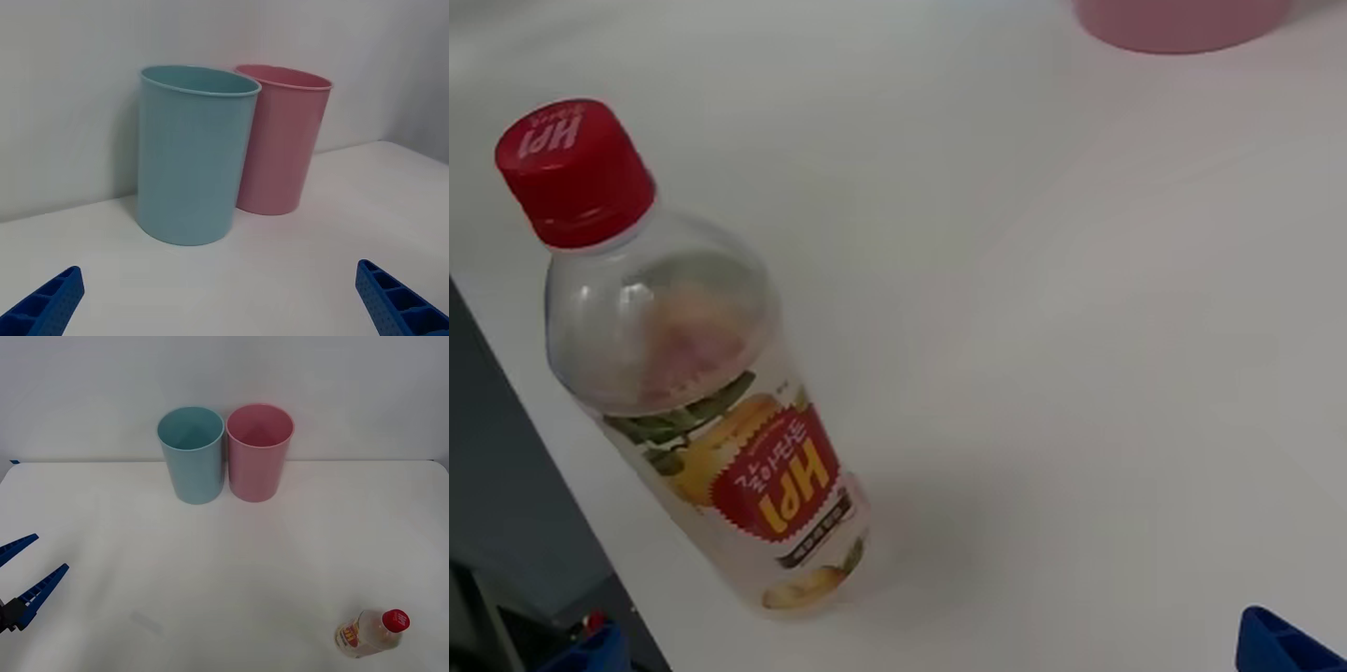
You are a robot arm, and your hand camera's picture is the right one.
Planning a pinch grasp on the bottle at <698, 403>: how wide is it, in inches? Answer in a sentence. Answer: The physical width of the bottle at <698, 403> comes out to 2.5 in.
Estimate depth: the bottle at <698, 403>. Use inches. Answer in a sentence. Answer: The distance from the camera to the bottle at <698, 403> is 9.0 in.
